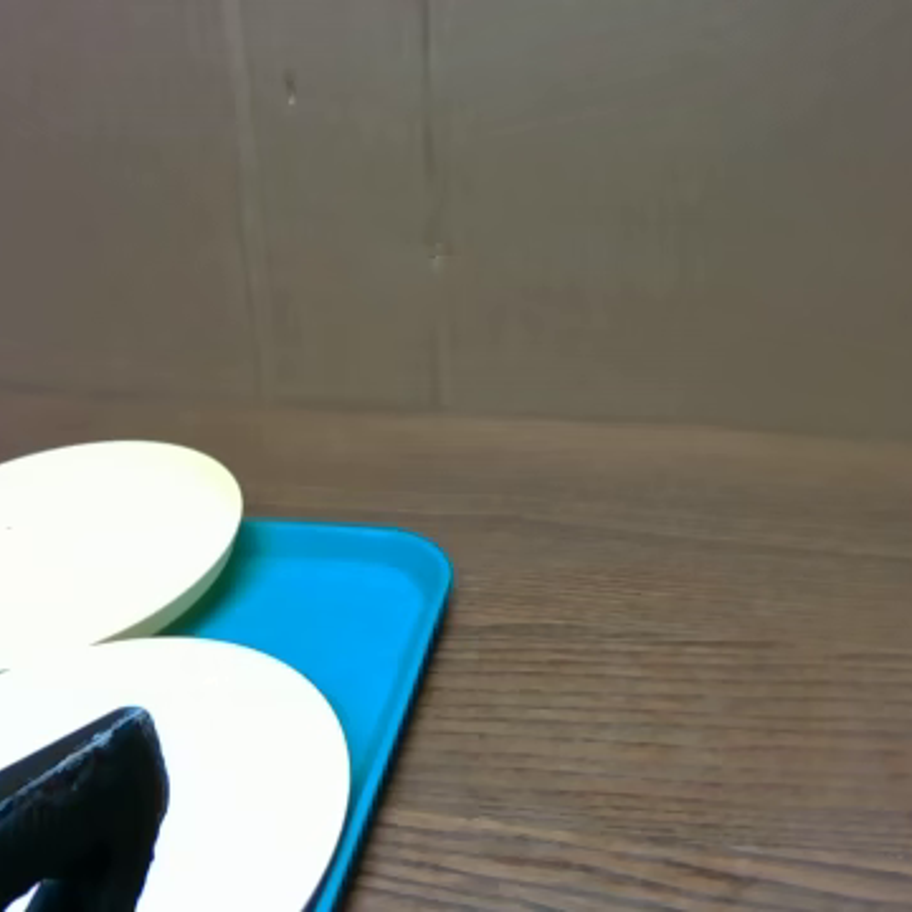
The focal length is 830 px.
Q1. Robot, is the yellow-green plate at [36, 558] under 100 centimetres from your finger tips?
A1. yes

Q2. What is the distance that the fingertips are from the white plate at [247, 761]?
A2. about 26.1 centimetres

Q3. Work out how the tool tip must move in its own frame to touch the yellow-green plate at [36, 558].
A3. 27.8 centimetres to the left, 16.2 centimetres down and 30.0 centimetres forward

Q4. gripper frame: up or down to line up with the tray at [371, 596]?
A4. down

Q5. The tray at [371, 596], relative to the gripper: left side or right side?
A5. left

